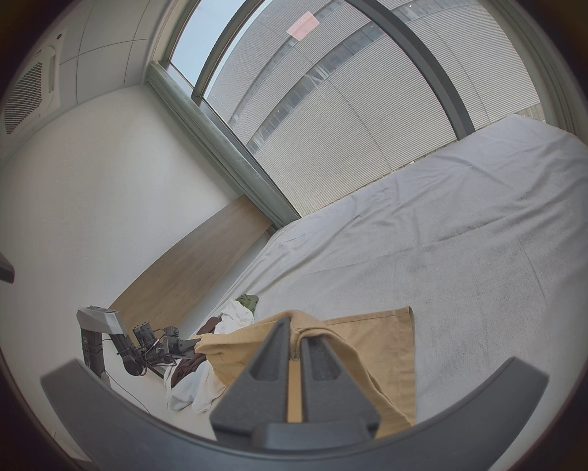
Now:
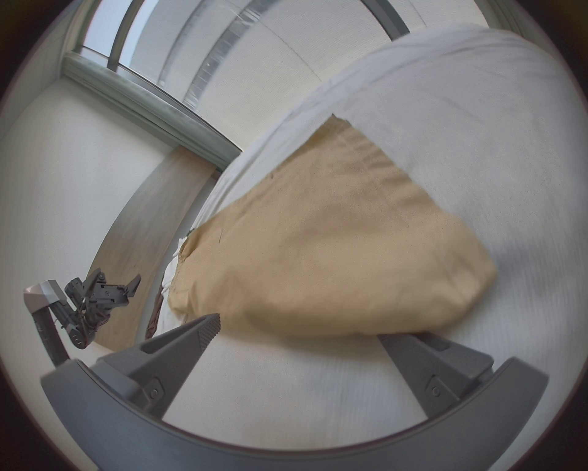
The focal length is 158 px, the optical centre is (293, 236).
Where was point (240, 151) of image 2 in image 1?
[297, 216]
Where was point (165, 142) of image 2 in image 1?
[232, 188]
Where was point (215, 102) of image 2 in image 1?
[284, 166]
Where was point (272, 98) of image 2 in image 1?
[336, 177]
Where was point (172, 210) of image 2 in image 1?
[225, 255]
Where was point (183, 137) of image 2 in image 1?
[249, 190]
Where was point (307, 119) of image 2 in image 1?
[374, 247]
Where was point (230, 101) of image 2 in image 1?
[298, 169]
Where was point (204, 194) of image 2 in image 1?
[255, 246]
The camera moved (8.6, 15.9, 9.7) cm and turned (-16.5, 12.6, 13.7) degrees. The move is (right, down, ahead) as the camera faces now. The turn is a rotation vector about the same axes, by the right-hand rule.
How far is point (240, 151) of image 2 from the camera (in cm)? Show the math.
In image 1: (297, 216)
Lens distortion: too large to triangulate
Depth by eye: about 115.8 cm
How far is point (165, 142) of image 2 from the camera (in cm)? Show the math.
In image 1: (232, 188)
Lens distortion: too large to triangulate
Depth by eye: about 100.4 cm
